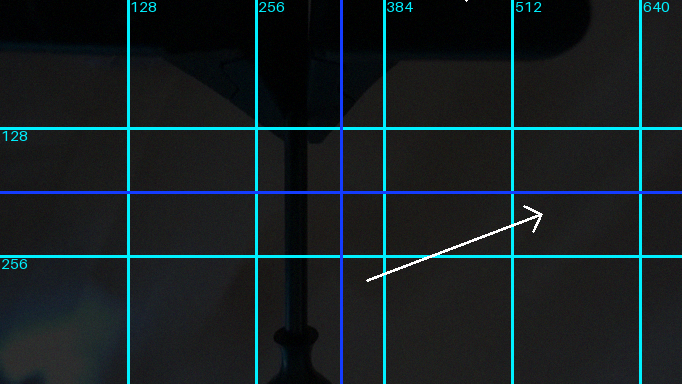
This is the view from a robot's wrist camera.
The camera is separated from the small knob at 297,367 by 8.8 cm.
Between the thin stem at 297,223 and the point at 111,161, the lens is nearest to the thin stem at 297,223.
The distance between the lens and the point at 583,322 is 17.1 cm.
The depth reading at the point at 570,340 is 17.4 cm.
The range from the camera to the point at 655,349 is 16.5 cm.
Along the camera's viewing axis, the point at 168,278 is 23.3 cm out.
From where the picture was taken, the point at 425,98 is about 17.0 cm away.
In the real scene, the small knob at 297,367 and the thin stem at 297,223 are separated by 3.7 cm, point to point.
